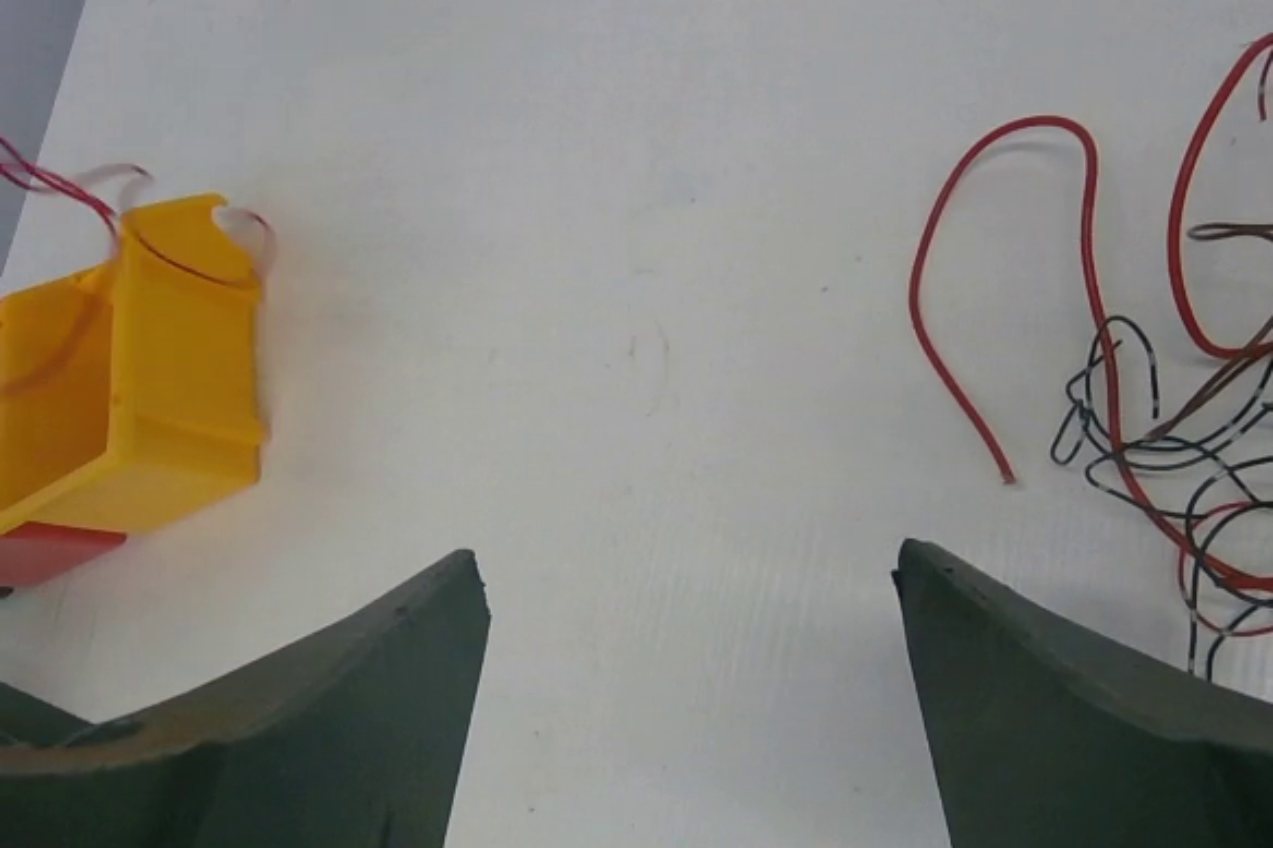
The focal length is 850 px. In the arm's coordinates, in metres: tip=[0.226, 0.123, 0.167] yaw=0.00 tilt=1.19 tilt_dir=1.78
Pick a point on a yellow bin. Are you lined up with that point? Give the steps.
Yellow bin: at (142, 430)
Spot straight below the gripper: (914, 619)
Gap right in the picture ~ -0.337 m
Gap up in the picture ~ 0.092 m
Picture right, in the arm's axes = (cos(yaw), sin(yaw)) = (cos(0.00), sin(0.00)) = (1.000, 0.000)
Picture up, in the arm's axes = (-sin(yaw), cos(yaw)) = (0.000, 1.000)
Move = gap right * picture right + gap up * picture up = -0.337 * (1.000, 0.000) + 0.092 * (0.000, 1.000) = (-0.337, 0.092) m
New position = tip + move = (0.226, 0.123) + (-0.337, 0.092) = (-0.111, 0.215) m
Distance to move = sqrt((-0.337)**2 + 0.092**2) = 0.349 m
Lined up (within 0.02 m)? 0.349 >= 0.02, so no
